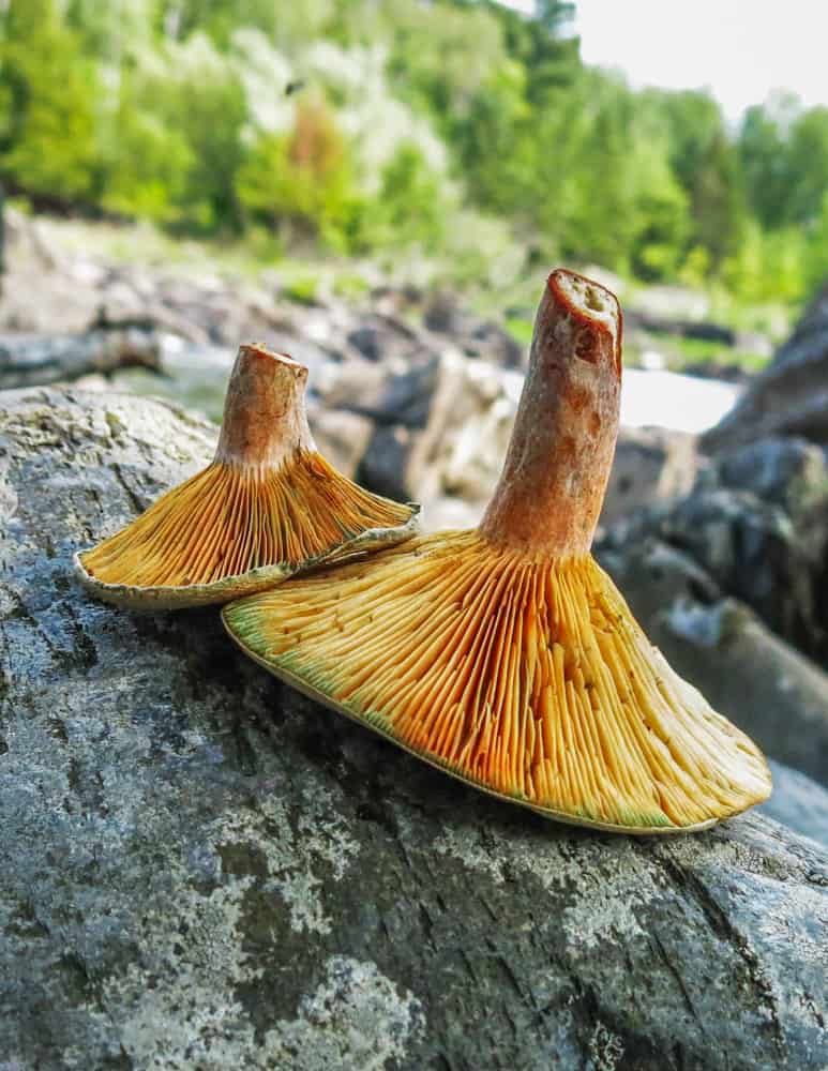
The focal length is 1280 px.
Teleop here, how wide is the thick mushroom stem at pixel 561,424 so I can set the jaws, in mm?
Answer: 17
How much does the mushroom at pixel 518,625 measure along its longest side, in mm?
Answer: 87
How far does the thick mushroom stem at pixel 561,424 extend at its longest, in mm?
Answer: 45
